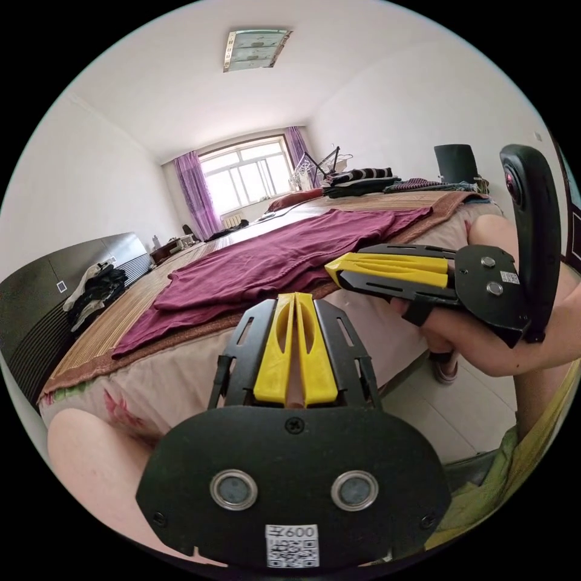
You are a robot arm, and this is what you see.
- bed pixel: <181, 375>
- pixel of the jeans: can't see any jeans
